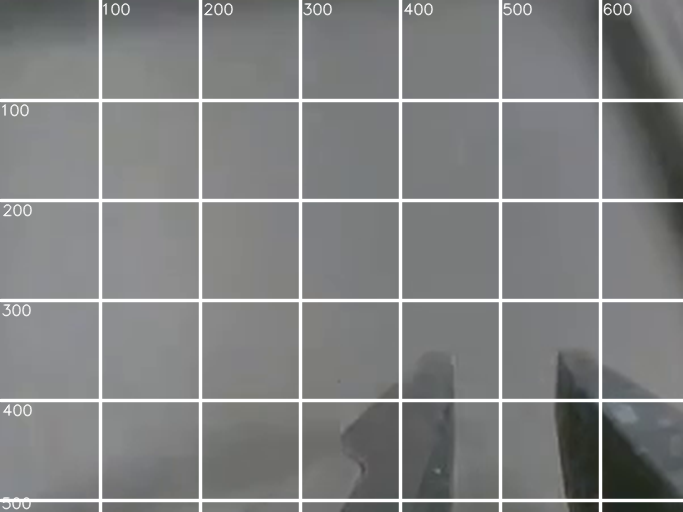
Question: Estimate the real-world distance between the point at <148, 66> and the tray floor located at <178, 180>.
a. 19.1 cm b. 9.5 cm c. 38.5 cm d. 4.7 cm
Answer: d

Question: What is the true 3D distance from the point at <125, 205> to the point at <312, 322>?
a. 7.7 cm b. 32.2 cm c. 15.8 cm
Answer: a

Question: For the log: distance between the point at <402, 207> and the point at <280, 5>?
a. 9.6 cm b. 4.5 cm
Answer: a

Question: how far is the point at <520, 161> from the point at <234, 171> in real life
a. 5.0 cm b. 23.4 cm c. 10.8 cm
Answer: c

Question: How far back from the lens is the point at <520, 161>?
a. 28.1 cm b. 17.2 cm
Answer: a

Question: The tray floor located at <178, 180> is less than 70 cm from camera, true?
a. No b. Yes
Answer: b

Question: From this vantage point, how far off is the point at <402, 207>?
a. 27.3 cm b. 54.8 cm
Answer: a

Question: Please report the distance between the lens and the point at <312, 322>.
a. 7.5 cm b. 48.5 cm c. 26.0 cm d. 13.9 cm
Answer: c

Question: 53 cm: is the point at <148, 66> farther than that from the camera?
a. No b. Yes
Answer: a

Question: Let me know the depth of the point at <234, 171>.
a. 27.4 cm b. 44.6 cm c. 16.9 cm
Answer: a

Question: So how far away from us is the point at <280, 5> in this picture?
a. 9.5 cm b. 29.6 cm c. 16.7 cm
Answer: b

